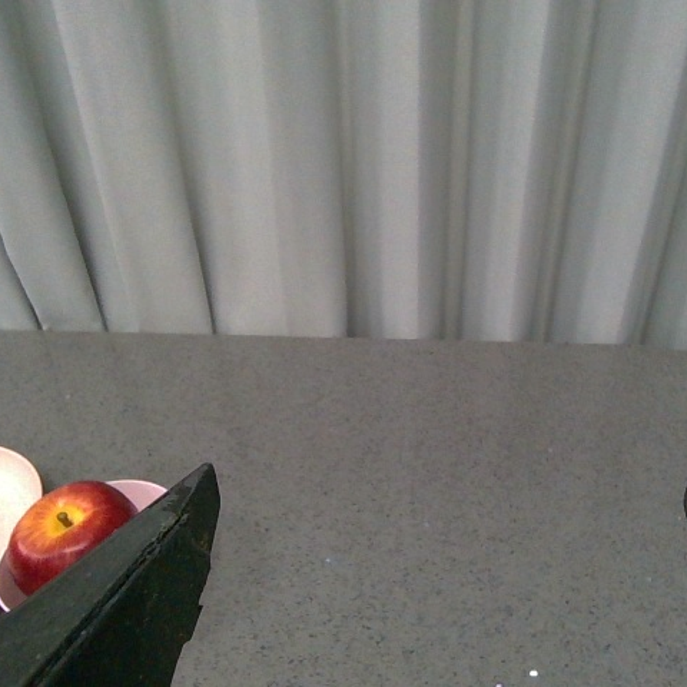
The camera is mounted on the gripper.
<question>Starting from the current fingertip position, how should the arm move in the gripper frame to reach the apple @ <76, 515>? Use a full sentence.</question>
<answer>The move that takes the tool tip to the apple @ <76, 515>, in its own frame, is 20.9 cm to the left, 19.9 cm down and 17.9 cm forward.</answer>
